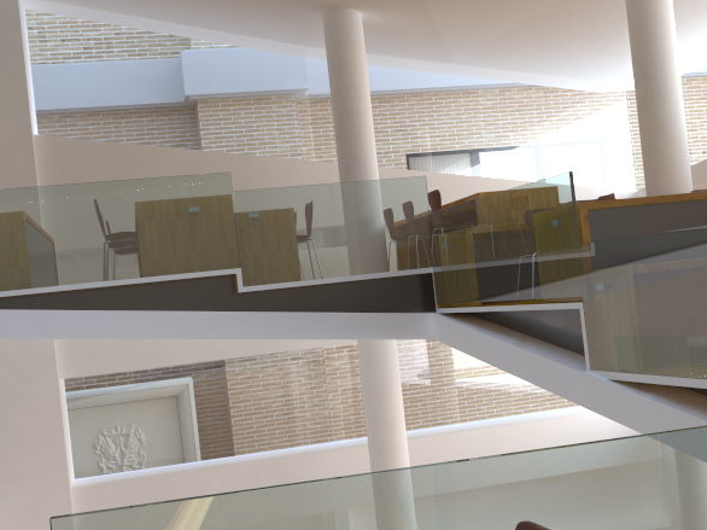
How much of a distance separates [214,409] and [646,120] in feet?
20.9

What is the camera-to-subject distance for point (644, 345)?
19.0ft

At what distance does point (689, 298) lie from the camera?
5.35 metres

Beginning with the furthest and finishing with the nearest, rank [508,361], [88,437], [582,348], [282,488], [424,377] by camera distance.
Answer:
[424,377], [88,437], [508,361], [582,348], [282,488]

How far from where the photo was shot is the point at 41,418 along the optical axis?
40.8 ft

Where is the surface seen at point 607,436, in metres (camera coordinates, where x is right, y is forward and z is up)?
(3.35, 13.90, -2.26)

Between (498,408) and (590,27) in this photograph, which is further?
(498,408)

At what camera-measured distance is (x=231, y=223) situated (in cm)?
860

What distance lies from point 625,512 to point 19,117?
11.3 m

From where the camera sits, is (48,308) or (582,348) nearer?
(582,348)

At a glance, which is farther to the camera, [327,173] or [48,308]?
[327,173]

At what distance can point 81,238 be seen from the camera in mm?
8368

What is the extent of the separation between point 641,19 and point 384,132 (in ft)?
15.2

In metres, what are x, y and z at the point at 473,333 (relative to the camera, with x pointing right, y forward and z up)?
(0.91, 8.07, -0.52)

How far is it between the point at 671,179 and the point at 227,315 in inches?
166

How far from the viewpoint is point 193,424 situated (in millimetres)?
13109

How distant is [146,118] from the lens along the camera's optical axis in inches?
518

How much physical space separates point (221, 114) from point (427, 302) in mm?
5224

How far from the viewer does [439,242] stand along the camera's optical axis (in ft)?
28.5

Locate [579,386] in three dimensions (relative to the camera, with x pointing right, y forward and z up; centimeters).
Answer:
(139, 650, -75)

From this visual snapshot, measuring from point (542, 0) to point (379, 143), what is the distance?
3508mm

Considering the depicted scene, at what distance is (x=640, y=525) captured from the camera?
7.96 feet

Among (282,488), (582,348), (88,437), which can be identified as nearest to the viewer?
(282,488)
